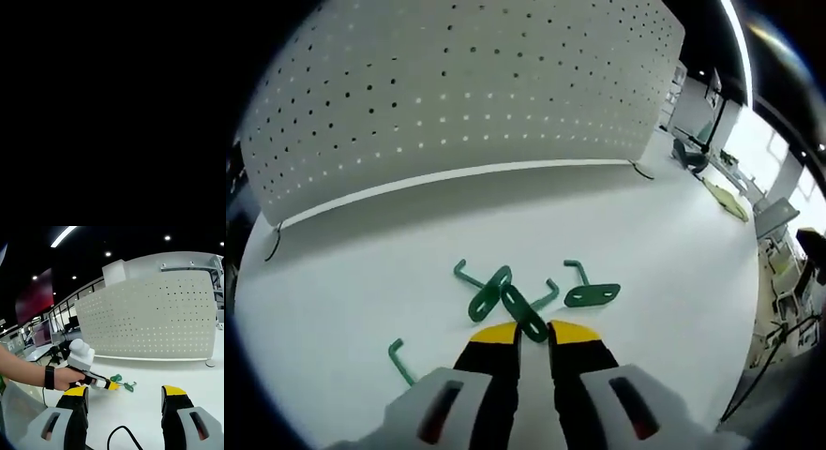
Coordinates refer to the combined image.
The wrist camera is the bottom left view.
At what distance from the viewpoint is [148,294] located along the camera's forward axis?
0.335 m

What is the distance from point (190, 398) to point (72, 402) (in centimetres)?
28.6

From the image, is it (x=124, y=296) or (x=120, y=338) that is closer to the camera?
(x=124, y=296)

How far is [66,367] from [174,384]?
32.9 centimetres

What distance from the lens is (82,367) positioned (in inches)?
9.46

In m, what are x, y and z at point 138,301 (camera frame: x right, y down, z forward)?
(0.104, -0.148, 0.366)

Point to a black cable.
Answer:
[124,427]

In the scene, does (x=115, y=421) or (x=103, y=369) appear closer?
(x=115, y=421)

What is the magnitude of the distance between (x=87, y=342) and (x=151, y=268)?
9.029ft

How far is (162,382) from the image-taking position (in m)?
0.274

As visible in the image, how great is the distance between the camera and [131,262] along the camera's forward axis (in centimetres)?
231.5

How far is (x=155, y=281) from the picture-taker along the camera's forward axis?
30.0 centimetres

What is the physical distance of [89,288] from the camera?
12.768 feet

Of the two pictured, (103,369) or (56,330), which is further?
(56,330)

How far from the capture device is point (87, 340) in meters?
0.624

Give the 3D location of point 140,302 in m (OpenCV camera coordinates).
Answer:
(0.111, -0.144, 0.363)

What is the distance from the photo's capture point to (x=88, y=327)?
1.876 feet

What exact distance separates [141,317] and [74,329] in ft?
8.839

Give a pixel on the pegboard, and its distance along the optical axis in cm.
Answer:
(156, 314), 34.7 cm
